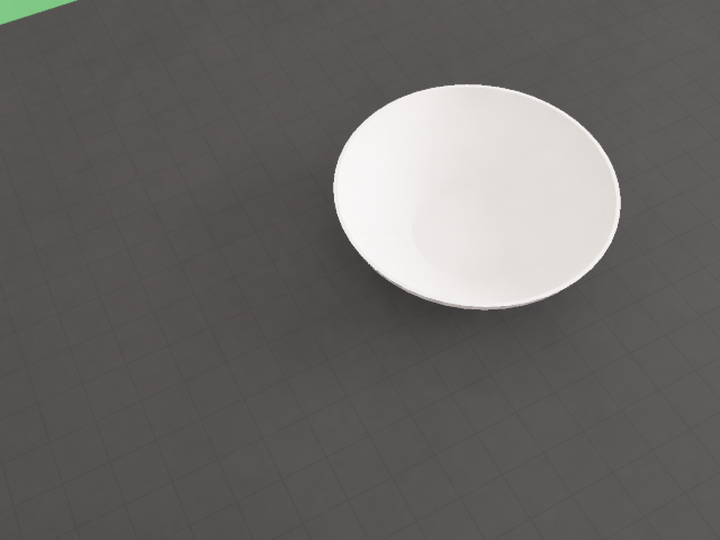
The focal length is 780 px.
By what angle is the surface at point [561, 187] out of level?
40 deg.
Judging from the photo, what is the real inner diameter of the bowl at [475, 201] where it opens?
12.7 cm.
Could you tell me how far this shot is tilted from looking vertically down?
33 deg.
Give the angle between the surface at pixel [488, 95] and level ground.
69 deg.
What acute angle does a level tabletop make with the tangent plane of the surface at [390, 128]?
53 deg.
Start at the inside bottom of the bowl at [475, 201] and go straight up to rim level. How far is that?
3.5 cm.
